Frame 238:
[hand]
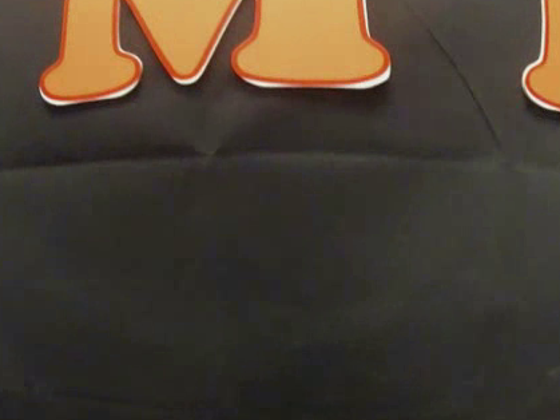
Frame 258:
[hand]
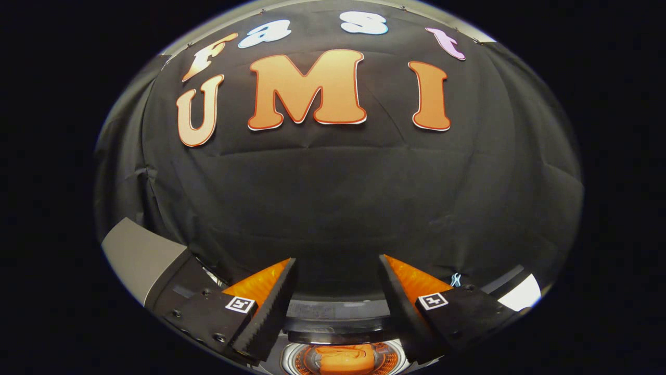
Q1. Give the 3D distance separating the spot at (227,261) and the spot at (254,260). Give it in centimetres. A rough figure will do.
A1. 22 cm.

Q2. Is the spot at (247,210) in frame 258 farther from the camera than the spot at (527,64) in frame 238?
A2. Yes.

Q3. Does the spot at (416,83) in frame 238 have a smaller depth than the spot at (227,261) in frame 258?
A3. Yes.

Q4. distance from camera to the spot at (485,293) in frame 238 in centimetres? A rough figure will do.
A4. 47 cm.

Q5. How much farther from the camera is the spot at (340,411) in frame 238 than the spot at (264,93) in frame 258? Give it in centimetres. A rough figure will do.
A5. 10 cm.

